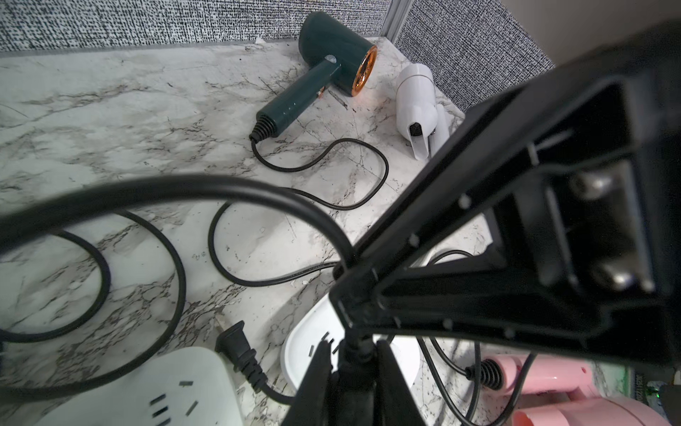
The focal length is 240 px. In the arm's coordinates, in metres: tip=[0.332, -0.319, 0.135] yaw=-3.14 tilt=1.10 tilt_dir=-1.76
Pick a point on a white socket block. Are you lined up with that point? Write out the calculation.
White socket block: at (306, 343)
Where the gripper would land if it went straight down: (347, 352)
Offset right in the picture ≈ 0.002 m
Offset up in the picture ≈ 0.015 m
Picture right, in the arm's axes = (cos(yaw), sin(yaw)) = (cos(-3.14), sin(-3.14)) = (-1.000, -0.002)
Picture up, in the arm's axes = (-sin(yaw), cos(yaw)) = (0.002, -1.000)
Move = offset right × picture right + offset up × picture up = 0.002 × (-1.000, -0.002) + 0.015 × (0.002, -1.000) = (-0.002, -0.015) m
New position = tip + move = (0.332, -0.319) + (-0.002, -0.015) = (0.330, -0.334) m
Length of the move = √((-0.002)² + (-0.015)²) = 0.015 m
Lined up (within 0.02 m)? 0.015 < 0.02, so yes
